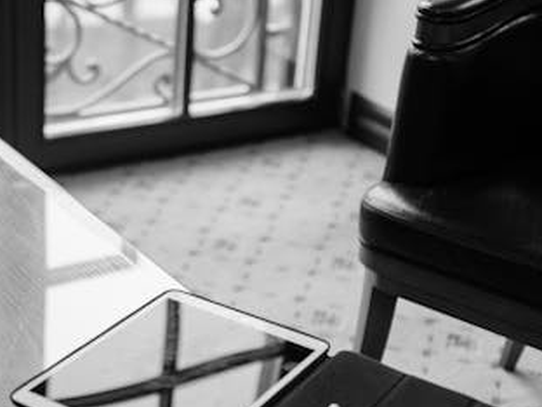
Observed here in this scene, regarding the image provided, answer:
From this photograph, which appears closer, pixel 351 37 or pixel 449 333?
pixel 449 333

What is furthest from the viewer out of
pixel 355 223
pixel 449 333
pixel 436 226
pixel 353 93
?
pixel 353 93

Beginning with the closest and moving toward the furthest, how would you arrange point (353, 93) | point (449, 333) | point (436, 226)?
point (436, 226) < point (449, 333) < point (353, 93)

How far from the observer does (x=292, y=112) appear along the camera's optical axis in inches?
126

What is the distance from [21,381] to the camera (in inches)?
43.9

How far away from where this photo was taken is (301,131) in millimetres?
3238

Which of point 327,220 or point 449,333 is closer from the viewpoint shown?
point 449,333

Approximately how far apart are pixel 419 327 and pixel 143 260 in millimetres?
1067

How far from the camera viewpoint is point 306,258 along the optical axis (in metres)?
2.57

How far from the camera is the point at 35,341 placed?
1.18 meters

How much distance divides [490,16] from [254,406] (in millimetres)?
952

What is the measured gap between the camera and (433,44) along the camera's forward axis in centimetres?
181

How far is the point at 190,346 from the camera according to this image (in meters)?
1.18

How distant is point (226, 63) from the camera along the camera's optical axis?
308cm

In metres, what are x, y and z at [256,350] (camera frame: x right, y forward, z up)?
(-0.01, 1.18, -0.14)

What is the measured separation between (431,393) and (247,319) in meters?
0.22

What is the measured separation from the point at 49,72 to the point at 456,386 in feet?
3.93

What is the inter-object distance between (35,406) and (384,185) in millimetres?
844

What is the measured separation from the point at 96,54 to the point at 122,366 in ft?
5.90

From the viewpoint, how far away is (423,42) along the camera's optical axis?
71.7 inches

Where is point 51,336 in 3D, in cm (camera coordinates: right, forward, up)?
(-21, 119, -13)

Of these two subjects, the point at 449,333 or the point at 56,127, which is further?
the point at 56,127

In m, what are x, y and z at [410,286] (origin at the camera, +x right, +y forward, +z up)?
(0.19, 1.76, -0.11)
